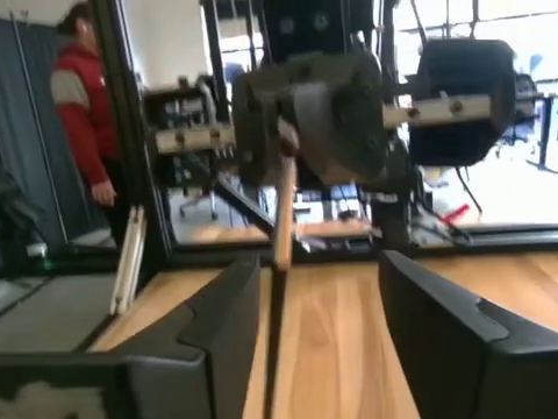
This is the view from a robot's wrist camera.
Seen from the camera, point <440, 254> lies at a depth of 0.532 meters.
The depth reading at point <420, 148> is 0.187 meters.
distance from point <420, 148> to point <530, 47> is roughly 4.803 meters
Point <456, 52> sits 0.172 meters from the camera.
